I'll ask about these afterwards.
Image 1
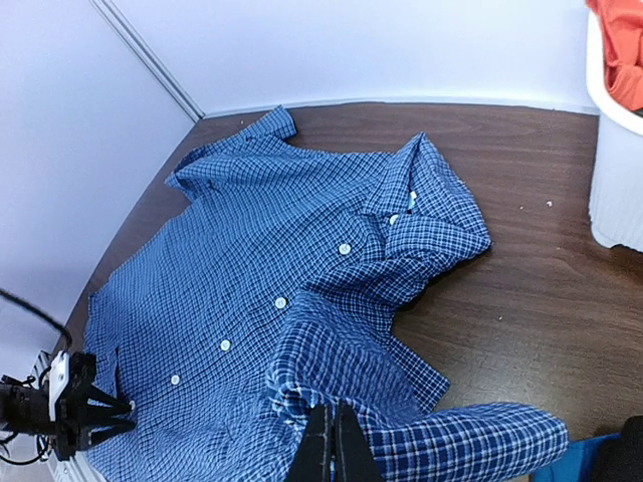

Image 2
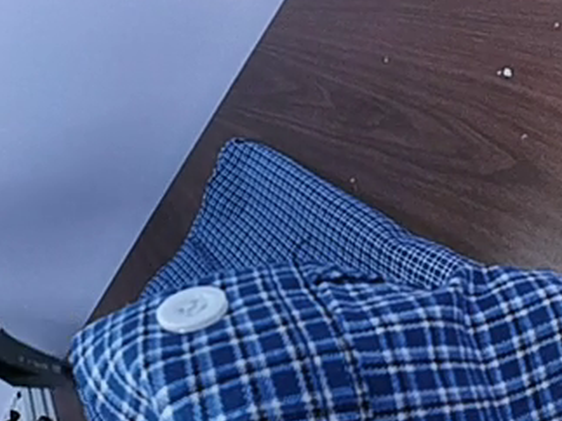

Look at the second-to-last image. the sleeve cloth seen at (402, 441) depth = 10.1 cm.
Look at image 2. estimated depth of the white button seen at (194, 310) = 9.9 cm.
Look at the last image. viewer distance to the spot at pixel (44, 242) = 66.9 cm.
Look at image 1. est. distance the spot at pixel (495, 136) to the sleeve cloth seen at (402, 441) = 39.0 cm.
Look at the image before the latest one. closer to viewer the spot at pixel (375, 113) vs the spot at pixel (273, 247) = The spot at pixel (273, 247).
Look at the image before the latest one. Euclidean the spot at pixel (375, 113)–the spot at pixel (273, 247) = 25.8 cm.
